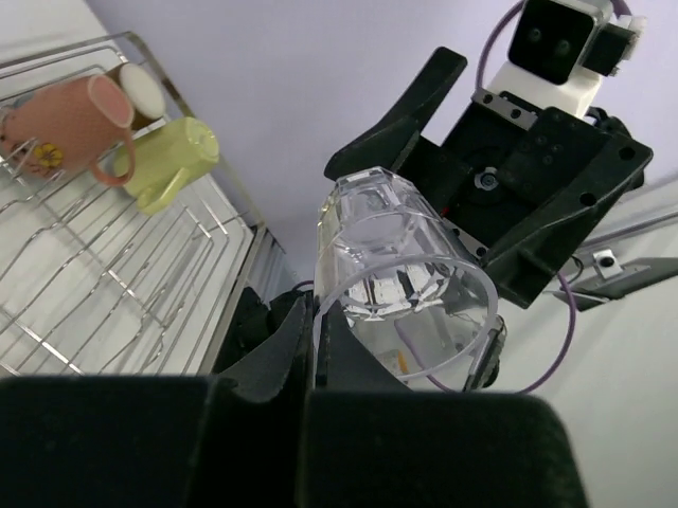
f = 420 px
If I'm looking through this camera, how far away is the spot at (277, 283)?
Answer:
853 mm
How far away from the viewer does the spot at (430, 216) sit?
Answer:
148 mm
how far between the spot at (292, 280) and the spot at (146, 358)
Answer:
463 mm
Distance of the spot at (292, 280) from the lens?
Answer:
930 mm
Can you tell if the spot at (92, 233) is closer to the camera than the spot at (439, 348)? Return a boolean.
Answer:
false
If you stretched a string from the spot at (439, 348) straight to the spot at (424, 270), how long would it be?
Answer:
29 mm
What's the depth to the spot at (424, 270)?
Answer:
156 mm
